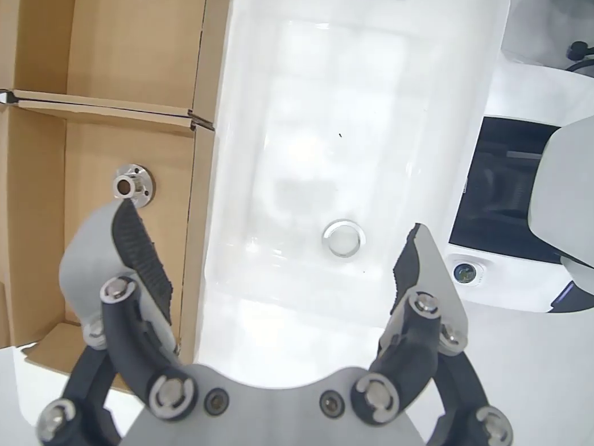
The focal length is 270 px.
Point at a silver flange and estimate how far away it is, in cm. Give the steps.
Pixel: (132, 183)
Edges: (115, 175), (154, 194)
Span in the image = sqrt((154 - 115)**2 + (194 - 175)**2) = 43 px
Real span ~ 4.9 cm
Depth = focal length * real span / span in the image = 270 * 4.9 / 43 = 30.8 cm
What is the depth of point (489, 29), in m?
0.220
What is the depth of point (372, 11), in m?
0.284
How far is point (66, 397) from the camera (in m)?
0.066
